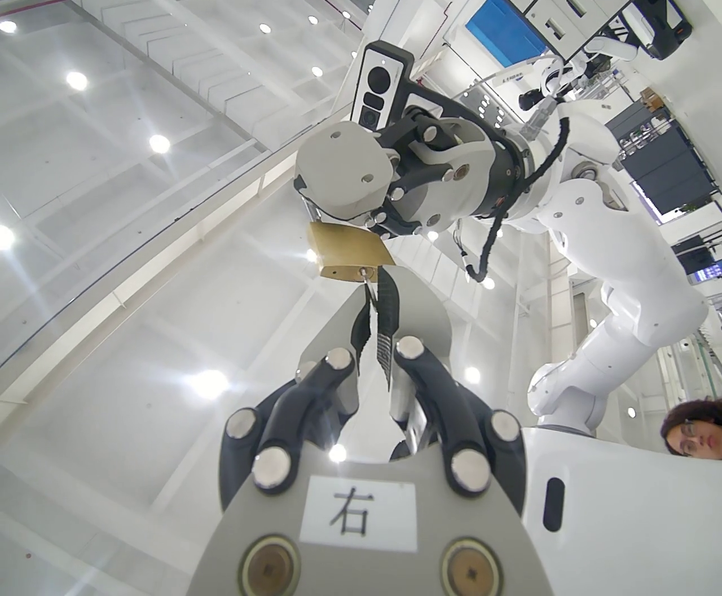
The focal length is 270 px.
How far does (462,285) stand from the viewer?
4.784 metres

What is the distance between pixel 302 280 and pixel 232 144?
2569mm

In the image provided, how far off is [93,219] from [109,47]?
129.42 inches

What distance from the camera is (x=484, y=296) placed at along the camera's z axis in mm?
4881

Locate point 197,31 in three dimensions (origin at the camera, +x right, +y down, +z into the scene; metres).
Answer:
(-2.911, -4.290, 4.256)

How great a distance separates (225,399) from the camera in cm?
348.4

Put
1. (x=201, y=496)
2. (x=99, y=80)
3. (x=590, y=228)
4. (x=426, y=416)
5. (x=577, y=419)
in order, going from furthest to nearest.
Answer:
1. (x=99, y=80)
2. (x=201, y=496)
3. (x=577, y=419)
4. (x=590, y=228)
5. (x=426, y=416)

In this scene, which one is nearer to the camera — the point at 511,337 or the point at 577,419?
the point at 577,419

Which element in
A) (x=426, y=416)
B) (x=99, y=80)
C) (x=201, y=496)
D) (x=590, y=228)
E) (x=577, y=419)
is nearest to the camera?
(x=426, y=416)

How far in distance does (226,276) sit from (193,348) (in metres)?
1.114

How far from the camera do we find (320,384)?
7.9cm

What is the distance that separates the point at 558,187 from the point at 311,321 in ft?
14.008

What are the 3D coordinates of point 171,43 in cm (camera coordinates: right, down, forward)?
(-320.9, -389.6, 404.0)

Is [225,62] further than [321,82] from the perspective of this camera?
No

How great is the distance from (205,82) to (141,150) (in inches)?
59.28

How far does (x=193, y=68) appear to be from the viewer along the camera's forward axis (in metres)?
4.078

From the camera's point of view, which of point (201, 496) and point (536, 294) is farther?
point (536, 294)

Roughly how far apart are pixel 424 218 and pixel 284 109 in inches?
216.02

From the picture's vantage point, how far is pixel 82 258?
3036 millimetres

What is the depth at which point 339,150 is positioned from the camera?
0.143 meters

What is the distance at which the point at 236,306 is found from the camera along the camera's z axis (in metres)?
3.917

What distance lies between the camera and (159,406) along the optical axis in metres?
2.854

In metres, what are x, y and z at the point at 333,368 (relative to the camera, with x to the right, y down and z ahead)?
(-0.010, 0.027, 0.083)
